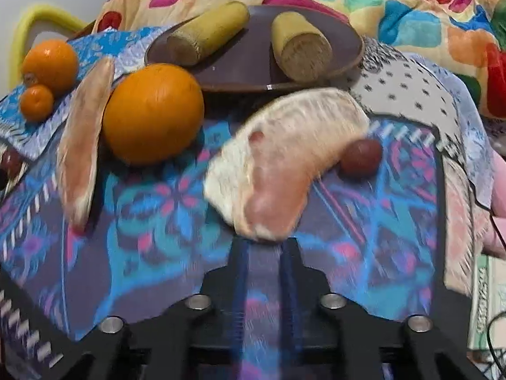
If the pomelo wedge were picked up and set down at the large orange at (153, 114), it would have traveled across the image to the left.
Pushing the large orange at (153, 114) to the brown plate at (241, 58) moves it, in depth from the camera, farther
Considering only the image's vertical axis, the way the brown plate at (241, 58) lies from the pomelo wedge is up.
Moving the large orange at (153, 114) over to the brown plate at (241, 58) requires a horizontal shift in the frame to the right.
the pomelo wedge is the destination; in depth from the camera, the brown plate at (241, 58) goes closer
